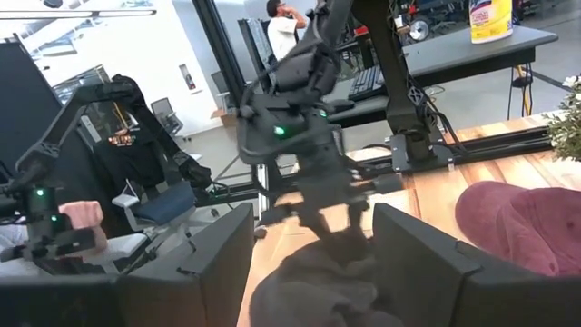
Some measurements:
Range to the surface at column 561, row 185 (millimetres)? 485 millimetres
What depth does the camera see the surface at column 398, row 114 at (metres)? 0.618 metres
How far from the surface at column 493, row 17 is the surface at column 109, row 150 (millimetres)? 2384 millimetres
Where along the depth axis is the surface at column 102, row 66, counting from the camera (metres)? 4.854 metres
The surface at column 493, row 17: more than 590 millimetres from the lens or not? Yes
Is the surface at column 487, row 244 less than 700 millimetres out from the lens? Yes
